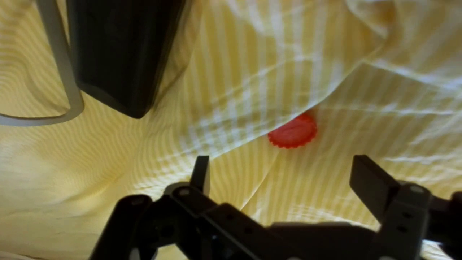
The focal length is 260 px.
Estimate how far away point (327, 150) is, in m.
0.181
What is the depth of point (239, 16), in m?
0.099
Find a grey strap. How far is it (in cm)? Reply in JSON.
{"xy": [70, 94], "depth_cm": 21.4}
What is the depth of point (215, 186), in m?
0.252
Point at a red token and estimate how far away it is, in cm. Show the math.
Position in the image: (293, 132)
Edge pixels: (275, 145), (316, 122)
Apparent span = √((316 − 275)² + (145 − 122)²) = 47 px
Physical span ≈ 3.2 cm
Distance from the camera = focal length × physical span / apparent span = 260 × 3.2 / 47 = 17.7 cm
